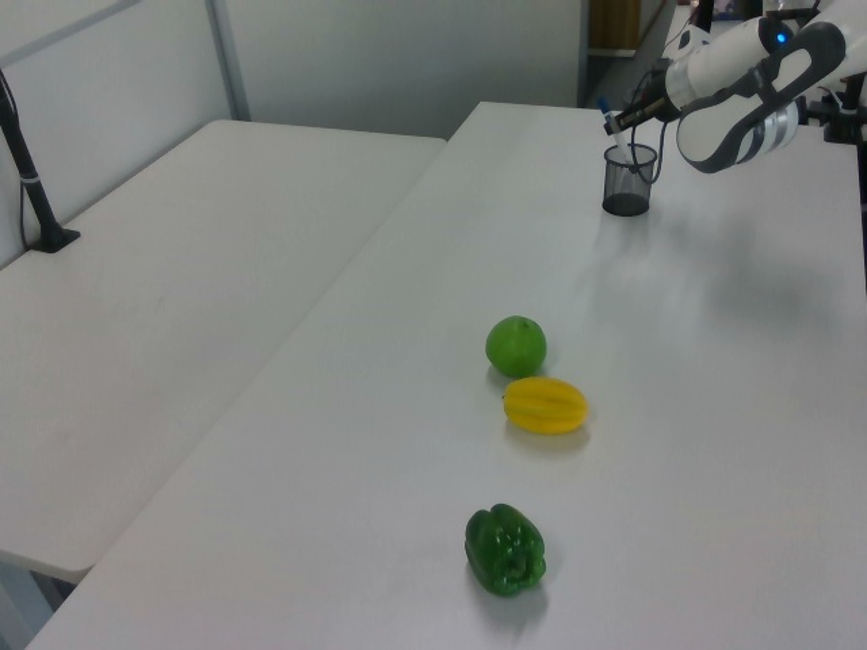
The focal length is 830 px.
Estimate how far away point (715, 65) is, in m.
1.142
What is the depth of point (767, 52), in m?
1.083
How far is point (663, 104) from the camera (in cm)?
125.9
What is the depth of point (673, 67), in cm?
122.4
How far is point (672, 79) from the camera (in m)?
1.219
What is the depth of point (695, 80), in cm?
118.2
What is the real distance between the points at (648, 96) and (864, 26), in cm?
37.8
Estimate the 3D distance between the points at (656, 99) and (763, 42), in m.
0.205
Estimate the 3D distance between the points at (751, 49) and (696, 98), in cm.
11.9
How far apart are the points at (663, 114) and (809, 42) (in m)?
0.320
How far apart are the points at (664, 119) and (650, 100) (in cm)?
3.8
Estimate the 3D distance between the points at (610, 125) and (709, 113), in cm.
31.8
